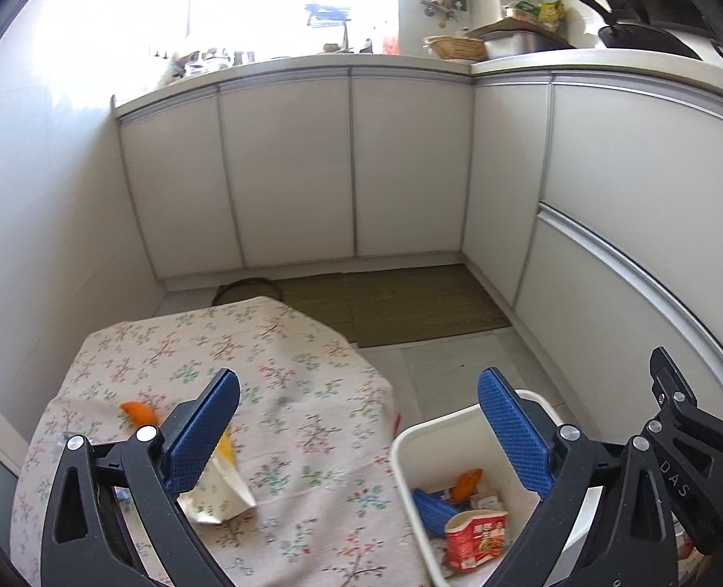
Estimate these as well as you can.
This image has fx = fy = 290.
> Along the viewing direction, how far away is the tablecloth near (289, 361) (cm)?
41.9 cm
> Along the viewing direction, how far away is the spot at (563, 376) (cm)?
54.4 cm
> Along the viewing direction, how far away is the spot at (393, 543) (cm)?
20.1 cm
> Along the viewing direction, how far away is the spot at (417, 156) (cm)?
86.1 cm
> Along the viewing direction, how far away is the spot at (436, 213) (cm)?
98.2 cm
> Along the viewing direction, how far away is the spot at (352, 147) (cm)?
82.4 cm
> The spot at (117, 273) further away than the spot at (537, 198)? Yes or no?
yes
